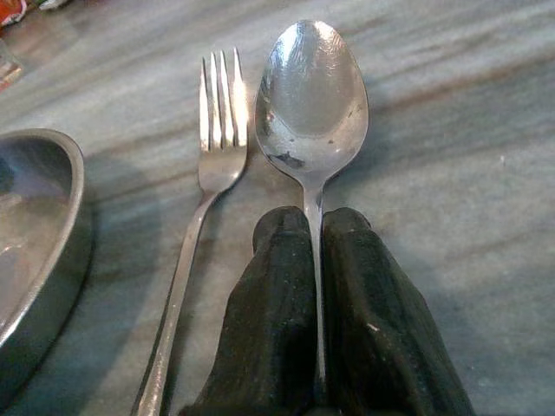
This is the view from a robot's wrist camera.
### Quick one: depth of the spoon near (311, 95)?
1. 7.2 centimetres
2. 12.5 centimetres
2

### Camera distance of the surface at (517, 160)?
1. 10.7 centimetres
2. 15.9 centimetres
1

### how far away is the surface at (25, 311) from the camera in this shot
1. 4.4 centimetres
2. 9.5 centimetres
2

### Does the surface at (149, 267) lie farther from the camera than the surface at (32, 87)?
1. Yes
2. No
2

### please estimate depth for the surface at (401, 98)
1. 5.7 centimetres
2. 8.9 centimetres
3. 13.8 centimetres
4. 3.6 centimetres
3

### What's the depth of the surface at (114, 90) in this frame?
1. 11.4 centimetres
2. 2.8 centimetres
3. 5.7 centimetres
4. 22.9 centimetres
4

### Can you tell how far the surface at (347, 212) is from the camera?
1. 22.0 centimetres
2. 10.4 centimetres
2

